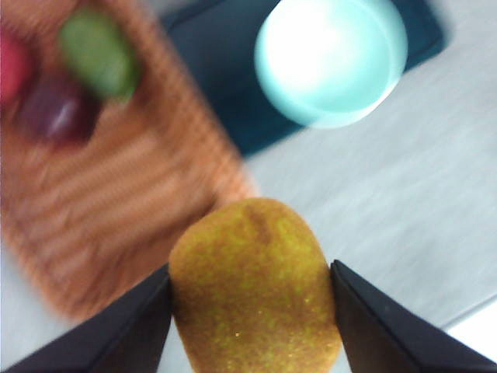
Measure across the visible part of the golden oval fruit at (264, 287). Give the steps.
True size ≈ 4.9 cm
Opposite edges: (174, 299), (330, 280)
Size in pixels = sqrt((330 - 174)^2 + (299 - 280)^2) = 157 px
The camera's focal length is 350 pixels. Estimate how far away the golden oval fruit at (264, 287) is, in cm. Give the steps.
Depth = focal length * true size / size in pixels = 350 * 4.9 / 157 = 10.9 cm
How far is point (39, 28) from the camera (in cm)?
32.8
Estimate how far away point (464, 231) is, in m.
0.37
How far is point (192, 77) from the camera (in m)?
0.35
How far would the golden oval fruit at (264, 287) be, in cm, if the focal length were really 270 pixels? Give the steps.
Depth = focal length * true size / size in pixels = 270 * 4.9 / 157 = 8.4 cm
